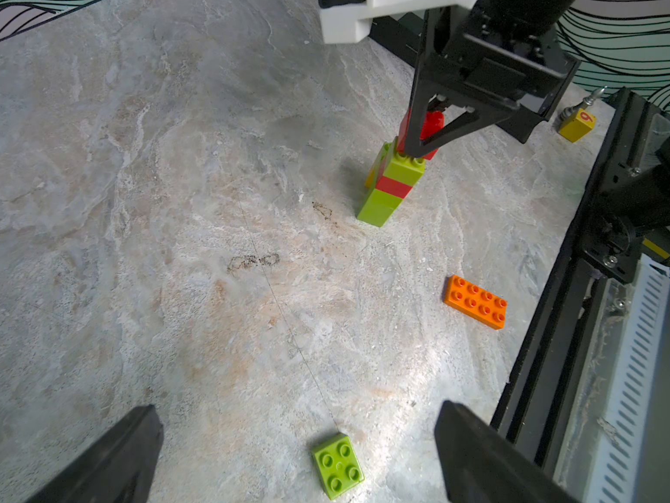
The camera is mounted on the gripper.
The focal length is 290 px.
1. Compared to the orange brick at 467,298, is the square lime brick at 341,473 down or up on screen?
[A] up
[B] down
[B]
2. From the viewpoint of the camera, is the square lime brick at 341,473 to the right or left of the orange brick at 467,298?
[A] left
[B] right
[A]
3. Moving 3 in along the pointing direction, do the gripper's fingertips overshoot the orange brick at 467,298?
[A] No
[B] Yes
[A]
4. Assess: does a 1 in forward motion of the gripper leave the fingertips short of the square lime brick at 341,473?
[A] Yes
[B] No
[A]
